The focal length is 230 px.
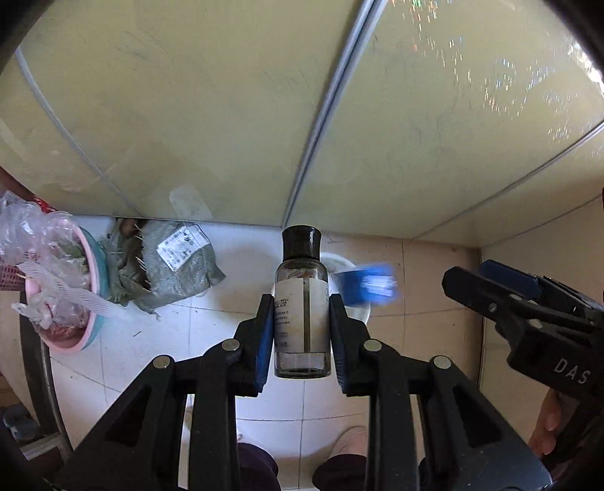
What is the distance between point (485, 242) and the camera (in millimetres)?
583

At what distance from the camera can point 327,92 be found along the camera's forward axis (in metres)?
0.18

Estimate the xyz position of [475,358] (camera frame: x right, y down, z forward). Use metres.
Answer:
(0.609, 0.405, 0.574)

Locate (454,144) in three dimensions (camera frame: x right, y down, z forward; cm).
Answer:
(18.5, -12.1, 22.1)

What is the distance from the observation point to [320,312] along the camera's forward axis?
0.10 m

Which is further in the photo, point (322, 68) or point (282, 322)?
point (322, 68)

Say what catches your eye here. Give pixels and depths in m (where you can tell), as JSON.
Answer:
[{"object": "small glass bottle", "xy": [301, 313]}, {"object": "bin", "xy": [361, 311]}, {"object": "pink basin", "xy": [76, 302]}, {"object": "grey-green sack", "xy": [177, 264], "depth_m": 0.453}]

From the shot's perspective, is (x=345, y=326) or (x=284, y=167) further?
(x=284, y=167)

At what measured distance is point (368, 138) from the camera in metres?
0.24

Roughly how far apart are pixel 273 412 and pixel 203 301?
0.32 metres

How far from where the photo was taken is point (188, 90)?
16.5 cm

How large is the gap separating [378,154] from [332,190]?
115 millimetres

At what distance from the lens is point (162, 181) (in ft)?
1.07

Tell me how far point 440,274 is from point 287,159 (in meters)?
0.58

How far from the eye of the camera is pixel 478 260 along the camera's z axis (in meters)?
0.65

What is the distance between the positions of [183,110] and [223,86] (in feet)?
0.19

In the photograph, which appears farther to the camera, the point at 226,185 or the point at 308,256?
the point at 226,185

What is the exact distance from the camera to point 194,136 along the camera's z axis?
23.3cm
